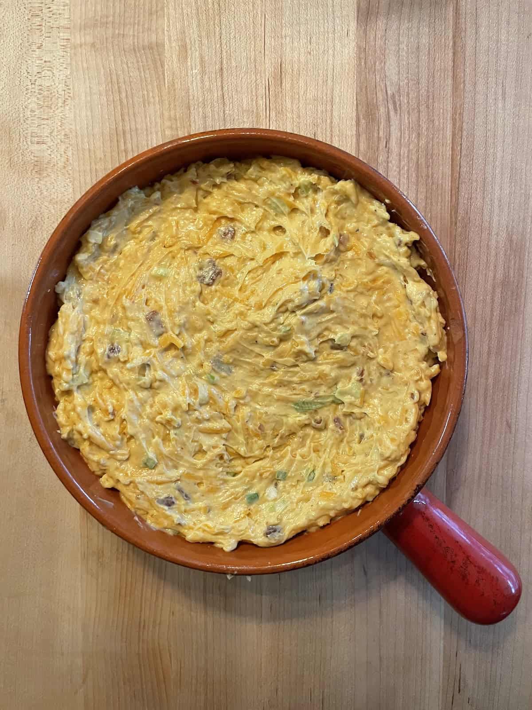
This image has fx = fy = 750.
How about the terracotta baking dish seen at (392,508), does it exceed 8 cm across? (yes/no)

yes

To pick up the red handle, how wide is it across (cm)?

3.2

How long would the terracotta baking dish seen at (392,508) be if I held it up to a ruler (cm)?

27.9

The red handle seen at (456,560) from the terracotta baking dish seen at (392,508), distance (cm)?

4.7

I'd like the distance from the camera to the terracotta baking dish seen at (392,508). (Unit: cm)

34.0

